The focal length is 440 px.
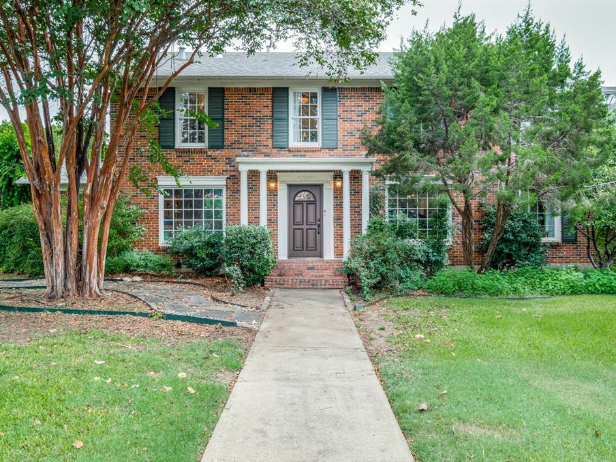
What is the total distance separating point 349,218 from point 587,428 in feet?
27.9

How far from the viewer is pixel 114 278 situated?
1077 centimetres

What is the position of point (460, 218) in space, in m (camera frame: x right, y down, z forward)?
(4.19, -0.35, 12.18)

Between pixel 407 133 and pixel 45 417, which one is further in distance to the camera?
pixel 407 133

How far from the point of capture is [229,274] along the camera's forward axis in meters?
9.44

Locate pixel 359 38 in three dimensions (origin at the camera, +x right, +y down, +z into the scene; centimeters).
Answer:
(93, -347, 799)

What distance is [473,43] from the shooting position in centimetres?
913

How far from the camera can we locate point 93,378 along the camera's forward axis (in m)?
4.00

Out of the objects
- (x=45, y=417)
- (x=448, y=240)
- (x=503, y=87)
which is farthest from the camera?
(x=448, y=240)

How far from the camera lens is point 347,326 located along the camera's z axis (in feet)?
22.2

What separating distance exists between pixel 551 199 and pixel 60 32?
9509 millimetres

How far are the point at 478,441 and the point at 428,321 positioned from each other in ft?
12.6

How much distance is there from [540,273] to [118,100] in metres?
10.1

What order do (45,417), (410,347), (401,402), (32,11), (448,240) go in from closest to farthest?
(45,417), (401,402), (410,347), (32,11), (448,240)

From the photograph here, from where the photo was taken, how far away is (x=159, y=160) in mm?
10008

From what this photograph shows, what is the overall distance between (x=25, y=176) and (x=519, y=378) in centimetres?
1548

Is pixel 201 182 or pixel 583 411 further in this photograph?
pixel 201 182

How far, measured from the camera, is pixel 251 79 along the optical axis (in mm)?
11650

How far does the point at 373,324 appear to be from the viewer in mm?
6993

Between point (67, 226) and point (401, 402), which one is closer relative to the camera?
point (401, 402)

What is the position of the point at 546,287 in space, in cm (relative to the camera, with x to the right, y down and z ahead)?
(506, 119, 940)

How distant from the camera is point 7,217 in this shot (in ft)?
40.1

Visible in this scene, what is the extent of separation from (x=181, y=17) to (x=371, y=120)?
20.8 feet
